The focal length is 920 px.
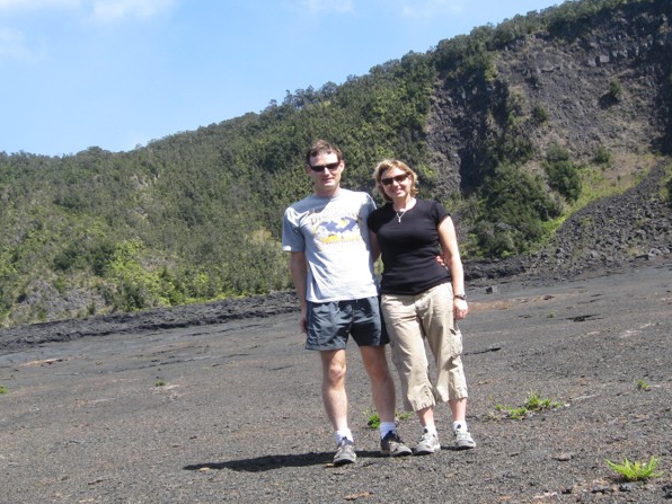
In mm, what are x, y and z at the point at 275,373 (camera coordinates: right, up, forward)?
(-922, -1865, 14002)

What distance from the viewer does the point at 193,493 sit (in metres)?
5.13

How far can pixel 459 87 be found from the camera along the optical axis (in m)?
60.5

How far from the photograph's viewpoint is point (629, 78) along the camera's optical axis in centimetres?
5507

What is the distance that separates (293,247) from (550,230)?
41.1 meters

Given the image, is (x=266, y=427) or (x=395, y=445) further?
(x=266, y=427)

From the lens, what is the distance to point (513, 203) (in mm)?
47220

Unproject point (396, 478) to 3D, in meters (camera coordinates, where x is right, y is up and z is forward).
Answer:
(0.32, -1.19, 4.77)

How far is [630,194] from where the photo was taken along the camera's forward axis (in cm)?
4513

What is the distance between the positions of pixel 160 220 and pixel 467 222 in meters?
24.6

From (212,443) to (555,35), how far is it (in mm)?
55269

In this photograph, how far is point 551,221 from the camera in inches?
1827

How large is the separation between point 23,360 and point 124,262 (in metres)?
31.2

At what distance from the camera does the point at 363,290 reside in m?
5.34

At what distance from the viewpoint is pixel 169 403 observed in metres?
11.7

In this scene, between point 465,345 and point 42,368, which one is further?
point 42,368

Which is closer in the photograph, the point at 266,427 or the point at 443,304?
the point at 443,304

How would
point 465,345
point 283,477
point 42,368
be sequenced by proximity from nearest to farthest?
1. point 283,477
2. point 465,345
3. point 42,368

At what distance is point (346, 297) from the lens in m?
5.31

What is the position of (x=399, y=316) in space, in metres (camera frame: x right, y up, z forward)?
(0.38, -0.38, 5.37)

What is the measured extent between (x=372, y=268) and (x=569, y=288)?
24.9m

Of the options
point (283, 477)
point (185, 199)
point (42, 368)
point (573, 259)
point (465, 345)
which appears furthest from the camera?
point (185, 199)

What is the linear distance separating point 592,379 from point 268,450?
313cm
